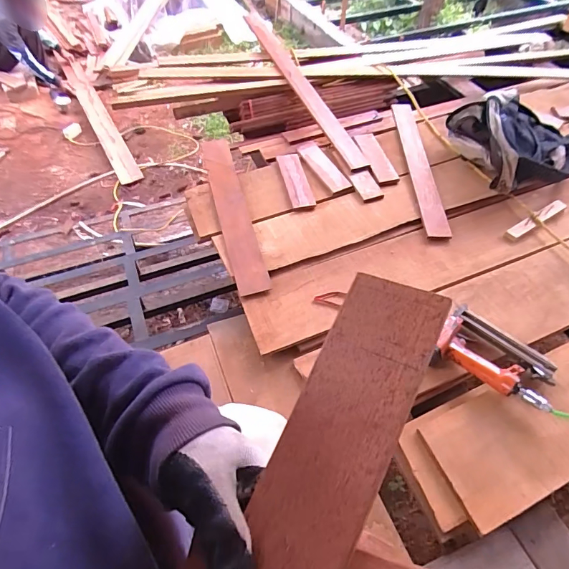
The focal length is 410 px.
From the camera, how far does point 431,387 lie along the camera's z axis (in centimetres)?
81.1

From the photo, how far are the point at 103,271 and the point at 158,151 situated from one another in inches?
43.50

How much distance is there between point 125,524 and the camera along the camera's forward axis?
0.25 m

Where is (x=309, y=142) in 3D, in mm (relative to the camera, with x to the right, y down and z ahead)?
(85, -473, 1366)

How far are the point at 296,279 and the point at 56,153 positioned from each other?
2038 millimetres

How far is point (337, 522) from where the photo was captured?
0.23m

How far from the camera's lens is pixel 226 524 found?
0.754 feet

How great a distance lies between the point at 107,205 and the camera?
211.0cm

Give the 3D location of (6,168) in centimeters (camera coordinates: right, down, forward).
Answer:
(-151.2, -63.3, 223.0)

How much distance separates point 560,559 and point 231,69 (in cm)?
157.1

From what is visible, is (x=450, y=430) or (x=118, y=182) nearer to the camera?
(x=450, y=430)

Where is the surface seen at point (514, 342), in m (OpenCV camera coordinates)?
(0.469, 0.119, 0.835)

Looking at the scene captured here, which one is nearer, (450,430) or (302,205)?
(450,430)

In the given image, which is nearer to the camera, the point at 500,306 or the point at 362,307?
the point at 362,307

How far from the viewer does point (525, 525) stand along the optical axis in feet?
2.29

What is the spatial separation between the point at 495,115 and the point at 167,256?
133.3 centimetres

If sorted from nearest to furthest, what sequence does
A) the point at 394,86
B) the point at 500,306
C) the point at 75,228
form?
the point at 500,306, the point at 394,86, the point at 75,228

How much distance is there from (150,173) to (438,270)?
1812 millimetres

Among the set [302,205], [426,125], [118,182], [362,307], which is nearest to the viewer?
[362,307]

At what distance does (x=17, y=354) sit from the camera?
24.1 cm

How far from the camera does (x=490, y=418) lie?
772 mm

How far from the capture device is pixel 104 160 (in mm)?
2393

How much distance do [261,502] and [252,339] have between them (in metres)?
0.66
